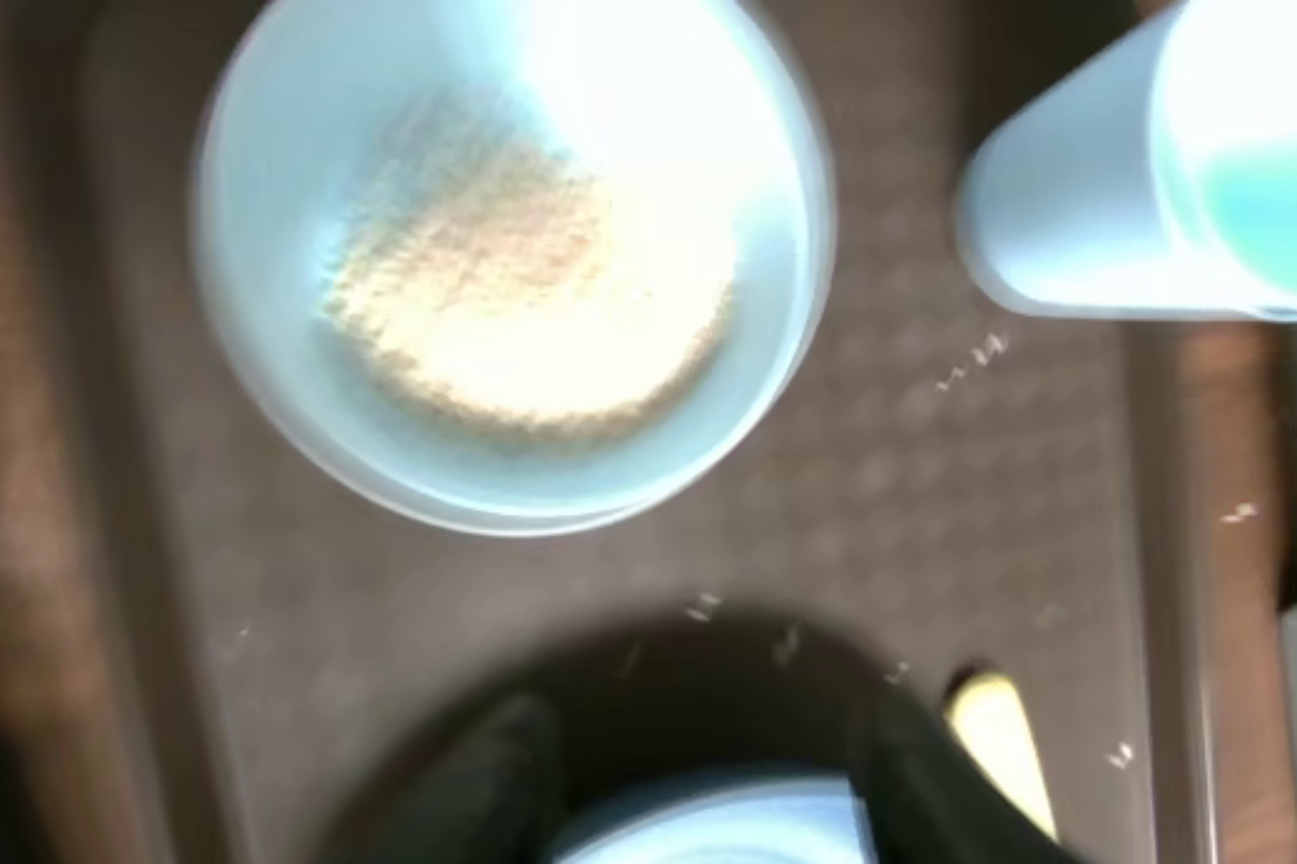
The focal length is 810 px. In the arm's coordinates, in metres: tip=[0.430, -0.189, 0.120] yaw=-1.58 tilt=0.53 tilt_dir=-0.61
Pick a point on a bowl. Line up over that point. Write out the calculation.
Bowl: pixel (655, 85)
Spot straight below the gripper: (544, 567)
Error right in the image ≈ 0.020 m
Error up in the image ≈ 0.116 m
Image right, in the arm's axes = (cos(yaw), sin(yaw)) = (cos(-1.58), sin(-1.58)) = (-0.009, -1.000)
Image up, in the arm's axes = (-sin(yaw), cos(yaw)) = (1.000, -0.009)
Move = error right × image right + error up × image up = 0.020 × (-0.009, -1.000) + 0.116 × (1.000, -0.009) = (0.116, -0.021) m
Goal = tip + move = (0.430, -0.189) + (0.116, -0.021) = (0.546, -0.210) m
Distance to move = √(0.116² + (-0.021)²) = 0.118 m
Lined up to begin with (within 0.02 m)? 0.118 ≥ 0.02, so no
